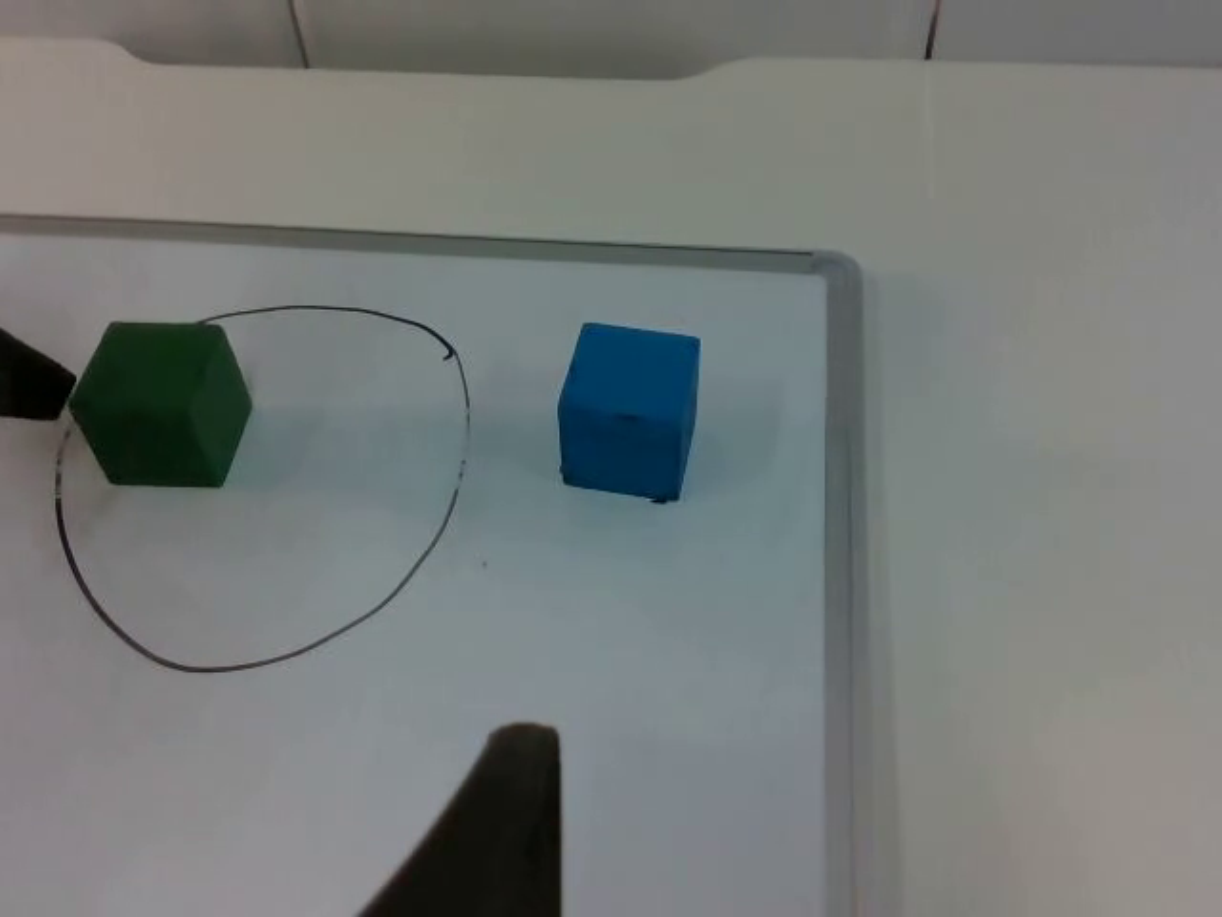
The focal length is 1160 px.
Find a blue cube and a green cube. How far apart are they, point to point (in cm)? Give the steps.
Blue cube: pixel (627, 411), depth ≈ 44.5 cm
Green cube: pixel (161, 404), depth ≈ 45.4 cm
Difference in the image plane ≈ 18.1 cm
Depth difference = 45.4 − 44.5 = 0.9 cm
Distance = √(difference in the image plane² + depth difference²) = √(18.1² + 0.9²) = 18.1 cm
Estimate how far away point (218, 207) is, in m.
0.63
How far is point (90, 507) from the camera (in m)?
0.49
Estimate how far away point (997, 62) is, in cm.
72.8
